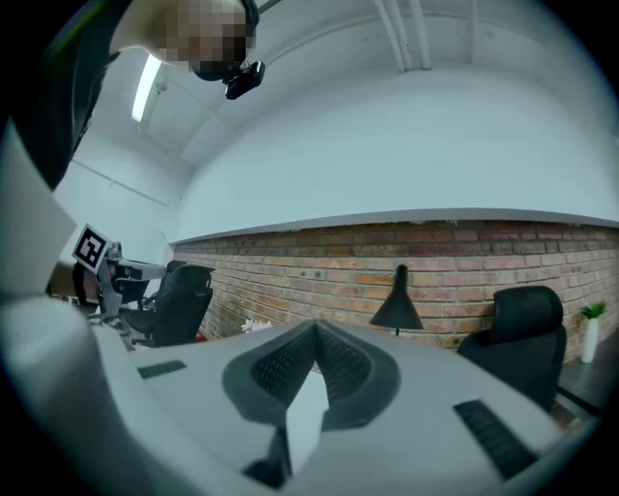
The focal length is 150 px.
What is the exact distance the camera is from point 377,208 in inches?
19.87

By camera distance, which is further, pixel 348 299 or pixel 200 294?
pixel 200 294

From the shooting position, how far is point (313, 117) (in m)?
0.876

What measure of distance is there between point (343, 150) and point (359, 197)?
0.309 m

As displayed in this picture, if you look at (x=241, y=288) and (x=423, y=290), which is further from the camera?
(x=241, y=288)

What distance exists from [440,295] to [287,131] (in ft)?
4.621

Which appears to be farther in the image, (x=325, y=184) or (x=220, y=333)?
(x=220, y=333)

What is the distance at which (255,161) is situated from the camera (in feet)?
3.490

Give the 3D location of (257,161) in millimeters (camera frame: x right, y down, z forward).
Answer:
(-444, -692, 1046)

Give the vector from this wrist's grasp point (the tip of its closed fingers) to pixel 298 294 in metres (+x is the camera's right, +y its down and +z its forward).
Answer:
(-0.065, 0.193, 0.614)

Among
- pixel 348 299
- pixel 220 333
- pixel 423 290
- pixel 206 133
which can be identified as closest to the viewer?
pixel 423 290

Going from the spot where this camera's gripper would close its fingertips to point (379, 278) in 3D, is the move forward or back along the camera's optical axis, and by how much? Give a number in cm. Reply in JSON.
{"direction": "forward", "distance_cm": 45.9}

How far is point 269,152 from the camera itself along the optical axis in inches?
39.44

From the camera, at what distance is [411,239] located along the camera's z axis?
0.542m

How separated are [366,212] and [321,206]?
0.197 meters

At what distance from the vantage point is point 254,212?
2.792ft

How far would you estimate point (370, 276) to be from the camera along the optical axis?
1.920ft

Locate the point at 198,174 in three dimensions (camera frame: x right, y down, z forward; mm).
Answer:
(-2143, -1352, 2180)

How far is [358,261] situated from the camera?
0.628 m

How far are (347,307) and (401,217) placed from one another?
43.0 cm

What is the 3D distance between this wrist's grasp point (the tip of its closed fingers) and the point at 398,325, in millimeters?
286

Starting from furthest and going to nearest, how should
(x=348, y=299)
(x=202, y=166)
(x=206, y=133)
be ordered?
1. (x=202, y=166)
2. (x=206, y=133)
3. (x=348, y=299)

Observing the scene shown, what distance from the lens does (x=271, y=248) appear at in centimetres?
89.6

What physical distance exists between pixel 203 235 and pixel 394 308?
5.069 feet

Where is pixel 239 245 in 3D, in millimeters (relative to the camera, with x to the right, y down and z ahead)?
(-576, -8, 1078)

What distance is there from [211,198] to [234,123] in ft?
4.693

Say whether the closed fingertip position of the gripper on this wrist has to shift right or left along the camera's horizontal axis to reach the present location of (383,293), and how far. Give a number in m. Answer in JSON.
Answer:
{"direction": "right", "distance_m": 0.294}
